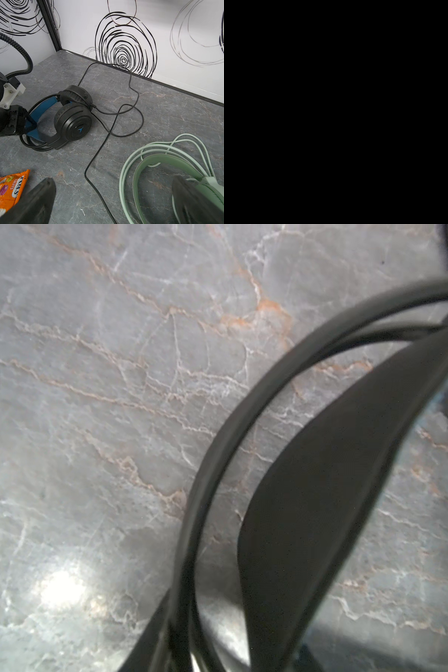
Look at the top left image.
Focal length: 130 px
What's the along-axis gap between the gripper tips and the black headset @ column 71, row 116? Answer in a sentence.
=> Along the tool axis, the black headset @ column 71, row 116 sits beyond the tool tip by 21.0 cm.
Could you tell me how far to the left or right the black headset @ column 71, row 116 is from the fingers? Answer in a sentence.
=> Centering the tool tip on the black headset @ column 71, row 116 calls for a sideways translation of 9.8 cm left.
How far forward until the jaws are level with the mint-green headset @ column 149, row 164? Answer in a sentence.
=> The remaining forward travel before the fingers are even with the mint-green headset @ column 149, row 164 is 15.0 cm.
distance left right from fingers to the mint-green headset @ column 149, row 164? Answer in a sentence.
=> Compared with the fingertips, the mint-green headset @ column 149, row 164 sits off to the side by 9.0 cm right.
